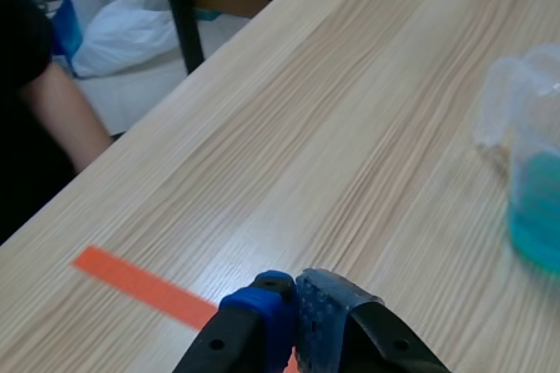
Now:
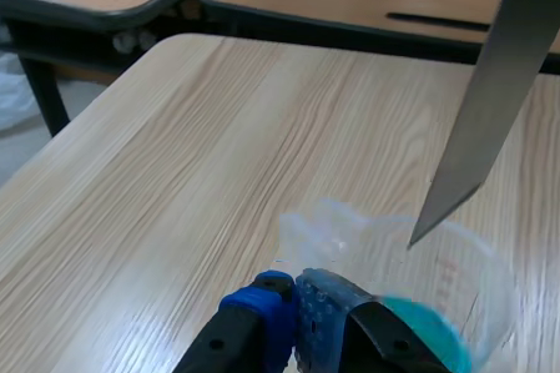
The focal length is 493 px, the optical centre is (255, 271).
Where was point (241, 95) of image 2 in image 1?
out of view
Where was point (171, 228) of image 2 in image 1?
[358, 101]
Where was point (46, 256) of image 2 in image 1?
[246, 118]
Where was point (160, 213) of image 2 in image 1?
[346, 89]
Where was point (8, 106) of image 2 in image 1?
[143, 41]
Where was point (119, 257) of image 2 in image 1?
[311, 121]
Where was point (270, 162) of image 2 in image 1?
[450, 50]
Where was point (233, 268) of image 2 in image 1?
[419, 133]
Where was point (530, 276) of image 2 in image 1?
out of view
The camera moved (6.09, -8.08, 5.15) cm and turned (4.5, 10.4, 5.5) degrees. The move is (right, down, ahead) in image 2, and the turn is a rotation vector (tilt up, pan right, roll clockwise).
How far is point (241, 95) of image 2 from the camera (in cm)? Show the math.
Same point in image 1: out of view, so can't triangulate
Depth ≈ 49.6 cm
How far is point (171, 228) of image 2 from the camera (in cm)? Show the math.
Same point in image 1: (358, 101)
Lens distortion: small
With the camera's turn undone = (358, 101) rotated by (-4.5, -10.4, -5.5) degrees = (252, 141)
Disparity in y = 141 - 228 = -87 px
Pixels from centre = 141 - 271 = -130 px
Depth = (focal length · move down - pixels from centre · move ahead) / disparity = (493 · (-8.08) - (-130) · 5.15) / (-87) = (-3983.44 - (-669.5)) / (-87) = -3313.94 / (-87) = 38.1 cm
